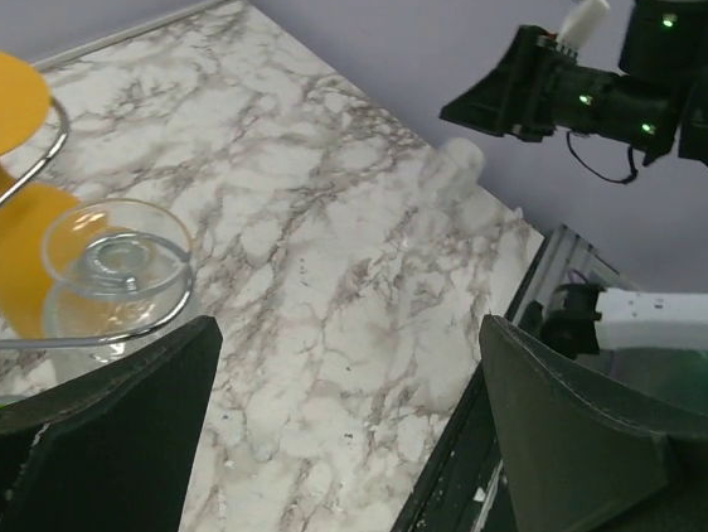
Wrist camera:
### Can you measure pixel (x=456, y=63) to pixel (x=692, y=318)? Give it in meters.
Looks like 0.532 m.

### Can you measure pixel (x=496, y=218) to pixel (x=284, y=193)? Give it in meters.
Looks like 0.375 m.

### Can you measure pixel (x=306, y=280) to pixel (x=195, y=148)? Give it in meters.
Looks like 0.246 m.

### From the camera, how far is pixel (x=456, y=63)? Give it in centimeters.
Around 81.5 cm.

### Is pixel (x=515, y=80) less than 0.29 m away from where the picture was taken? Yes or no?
No.

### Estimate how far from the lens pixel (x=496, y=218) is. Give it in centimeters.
Looks like 84.7 cm.

